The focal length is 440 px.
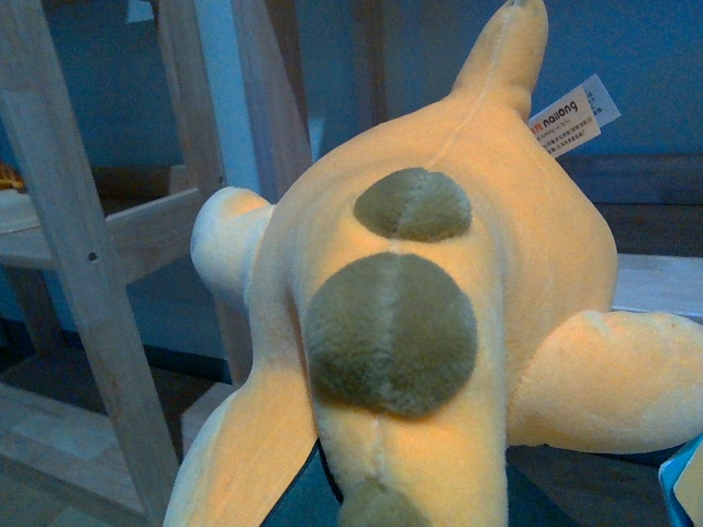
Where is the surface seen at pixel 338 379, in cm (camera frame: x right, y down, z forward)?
(-0.2, 1.5, 6.1)

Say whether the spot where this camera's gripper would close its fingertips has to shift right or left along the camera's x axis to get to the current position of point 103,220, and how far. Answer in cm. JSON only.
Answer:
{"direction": "left", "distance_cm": 24.5}

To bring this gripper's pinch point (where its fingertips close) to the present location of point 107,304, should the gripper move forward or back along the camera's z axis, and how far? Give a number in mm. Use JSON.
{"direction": "forward", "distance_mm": 326}

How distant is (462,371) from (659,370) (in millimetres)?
84

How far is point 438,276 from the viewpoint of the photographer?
0.219ft

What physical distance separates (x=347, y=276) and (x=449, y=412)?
2.5 cm

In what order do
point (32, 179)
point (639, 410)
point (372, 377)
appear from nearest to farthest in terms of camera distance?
point (372, 377)
point (639, 410)
point (32, 179)

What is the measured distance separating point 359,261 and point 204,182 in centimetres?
50.8

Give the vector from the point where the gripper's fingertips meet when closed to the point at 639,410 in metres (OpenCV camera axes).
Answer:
(0.066, 0.014, 0.011)

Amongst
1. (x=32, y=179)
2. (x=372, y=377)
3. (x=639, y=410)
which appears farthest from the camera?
(x=32, y=179)

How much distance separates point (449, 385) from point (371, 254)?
0.02m

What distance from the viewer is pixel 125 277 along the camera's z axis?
0.46 metres

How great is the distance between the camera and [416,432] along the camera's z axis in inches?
2.35

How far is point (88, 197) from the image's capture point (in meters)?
0.40

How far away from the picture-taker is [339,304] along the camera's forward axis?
0.208ft

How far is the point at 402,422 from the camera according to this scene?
0.06 meters

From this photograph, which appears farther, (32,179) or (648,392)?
(32,179)

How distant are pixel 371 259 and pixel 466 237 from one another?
17 millimetres

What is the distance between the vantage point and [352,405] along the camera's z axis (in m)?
0.06

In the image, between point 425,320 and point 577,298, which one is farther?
point 577,298

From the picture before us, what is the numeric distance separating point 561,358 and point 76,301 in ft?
1.41

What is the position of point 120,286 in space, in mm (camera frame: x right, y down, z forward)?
(-230, 18, 433)

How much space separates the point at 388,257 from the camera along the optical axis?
68 mm

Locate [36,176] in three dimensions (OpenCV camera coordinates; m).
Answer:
(-0.268, -0.079, 0.369)

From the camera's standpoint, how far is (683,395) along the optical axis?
11.3cm

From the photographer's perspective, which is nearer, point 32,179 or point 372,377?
point 372,377

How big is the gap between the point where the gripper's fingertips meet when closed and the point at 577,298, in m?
0.06
